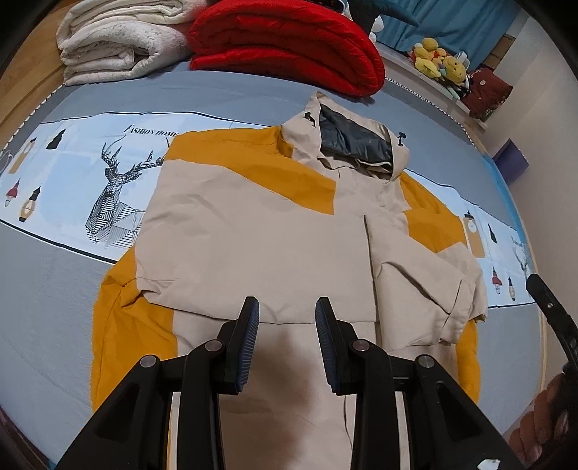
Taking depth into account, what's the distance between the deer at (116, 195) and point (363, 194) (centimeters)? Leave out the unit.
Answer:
39.2
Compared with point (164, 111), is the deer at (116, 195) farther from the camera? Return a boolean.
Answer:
False
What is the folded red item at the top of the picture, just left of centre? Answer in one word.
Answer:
Blanket
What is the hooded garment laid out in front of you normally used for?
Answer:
Keeping the upper body warm
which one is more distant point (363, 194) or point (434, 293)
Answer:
point (363, 194)
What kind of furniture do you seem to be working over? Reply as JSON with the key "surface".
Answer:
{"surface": "bed"}
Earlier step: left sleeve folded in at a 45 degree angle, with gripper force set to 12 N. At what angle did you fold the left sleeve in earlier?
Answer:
I folded the left sleeve in at a 45 degree angle.
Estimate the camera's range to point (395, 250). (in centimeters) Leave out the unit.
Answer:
27.8
